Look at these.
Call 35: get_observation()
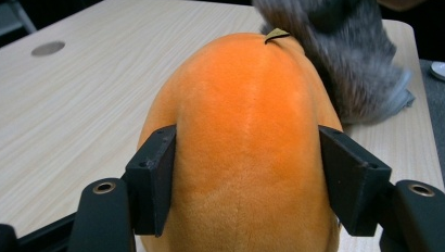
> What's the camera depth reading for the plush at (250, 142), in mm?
78
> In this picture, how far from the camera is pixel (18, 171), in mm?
210
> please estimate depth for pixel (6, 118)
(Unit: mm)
262
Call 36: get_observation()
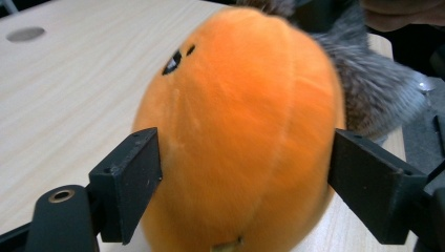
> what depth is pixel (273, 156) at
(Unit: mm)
90
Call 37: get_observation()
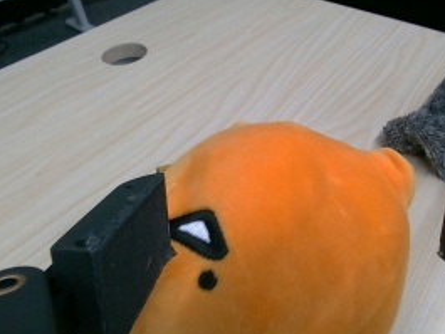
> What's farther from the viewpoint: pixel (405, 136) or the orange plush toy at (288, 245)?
pixel (405, 136)
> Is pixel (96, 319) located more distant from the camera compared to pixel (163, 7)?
No
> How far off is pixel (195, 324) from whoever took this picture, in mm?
110
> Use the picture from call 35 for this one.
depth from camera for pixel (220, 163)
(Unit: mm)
78
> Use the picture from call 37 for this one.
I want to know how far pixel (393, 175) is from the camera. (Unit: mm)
152
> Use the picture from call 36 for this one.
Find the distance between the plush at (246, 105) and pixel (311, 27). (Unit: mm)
54
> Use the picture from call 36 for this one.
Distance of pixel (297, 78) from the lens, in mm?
92
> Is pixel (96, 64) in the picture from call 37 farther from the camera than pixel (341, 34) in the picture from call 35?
Yes
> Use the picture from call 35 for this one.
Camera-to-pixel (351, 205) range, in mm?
69
